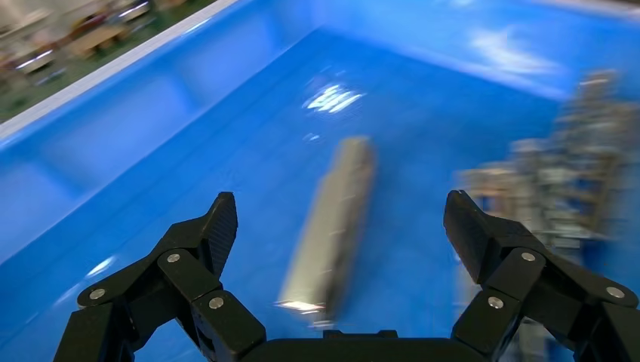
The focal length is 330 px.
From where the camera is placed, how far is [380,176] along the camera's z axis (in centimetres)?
28.5

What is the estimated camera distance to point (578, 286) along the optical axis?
0.094m

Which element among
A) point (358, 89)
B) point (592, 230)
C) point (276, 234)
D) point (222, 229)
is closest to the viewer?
point (222, 229)

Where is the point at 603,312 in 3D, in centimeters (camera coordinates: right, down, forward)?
(7.4, 3.3, 8.5)

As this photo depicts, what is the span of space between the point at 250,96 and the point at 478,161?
0.828ft

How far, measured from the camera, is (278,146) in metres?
0.327

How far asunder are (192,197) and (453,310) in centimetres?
23.2

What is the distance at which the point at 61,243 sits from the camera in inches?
11.28

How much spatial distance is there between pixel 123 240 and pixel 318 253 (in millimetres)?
181

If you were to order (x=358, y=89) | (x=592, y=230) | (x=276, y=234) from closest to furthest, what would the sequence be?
(x=592, y=230) → (x=276, y=234) → (x=358, y=89)

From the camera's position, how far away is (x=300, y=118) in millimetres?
347

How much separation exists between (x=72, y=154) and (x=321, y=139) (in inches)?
8.85

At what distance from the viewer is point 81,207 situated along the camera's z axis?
0.309 metres

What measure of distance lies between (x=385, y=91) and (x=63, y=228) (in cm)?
34.0

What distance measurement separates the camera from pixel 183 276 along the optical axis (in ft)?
0.315

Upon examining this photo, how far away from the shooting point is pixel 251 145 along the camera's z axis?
1.090ft

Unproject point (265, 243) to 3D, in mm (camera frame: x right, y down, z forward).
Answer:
(-44, 47, 261)

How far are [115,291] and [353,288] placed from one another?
16.3 cm

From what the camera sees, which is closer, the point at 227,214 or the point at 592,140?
the point at 227,214

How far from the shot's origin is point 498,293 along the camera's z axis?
3.39 inches

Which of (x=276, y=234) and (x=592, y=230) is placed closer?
(x=592, y=230)

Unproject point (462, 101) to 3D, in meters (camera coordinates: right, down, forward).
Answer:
(0.142, -0.084, 0.328)

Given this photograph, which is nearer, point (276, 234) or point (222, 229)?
point (222, 229)
